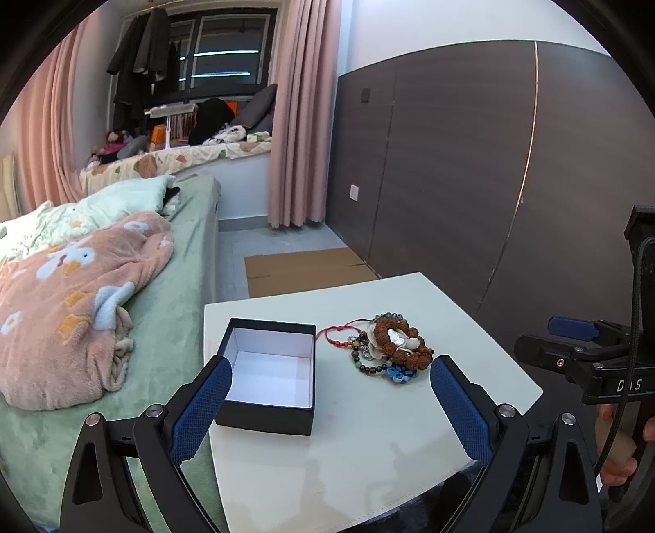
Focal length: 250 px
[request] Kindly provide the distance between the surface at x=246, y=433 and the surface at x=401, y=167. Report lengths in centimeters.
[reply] Straight line: 113.8 cm.
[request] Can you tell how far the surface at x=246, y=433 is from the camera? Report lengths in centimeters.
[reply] Close to 22.2 cm.
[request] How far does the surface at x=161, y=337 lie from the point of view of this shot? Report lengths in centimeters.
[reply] 31.6 cm, roughly.
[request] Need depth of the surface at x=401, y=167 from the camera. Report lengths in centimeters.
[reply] Around 102.7 cm.
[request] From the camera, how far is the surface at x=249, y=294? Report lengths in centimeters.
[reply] Approximately 115.0 cm.
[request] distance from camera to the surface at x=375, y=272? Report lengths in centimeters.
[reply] Roughly 138.3 cm from the viewpoint.
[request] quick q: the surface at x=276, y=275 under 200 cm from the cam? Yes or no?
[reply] Yes
